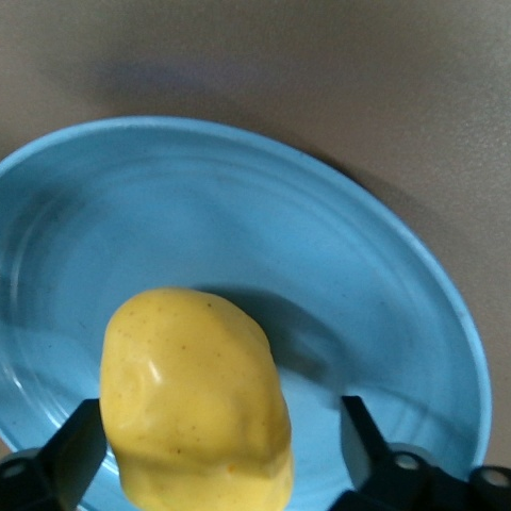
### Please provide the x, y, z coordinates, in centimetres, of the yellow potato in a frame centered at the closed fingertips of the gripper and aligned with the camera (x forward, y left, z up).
(-5.2, 0.4, 1.7)

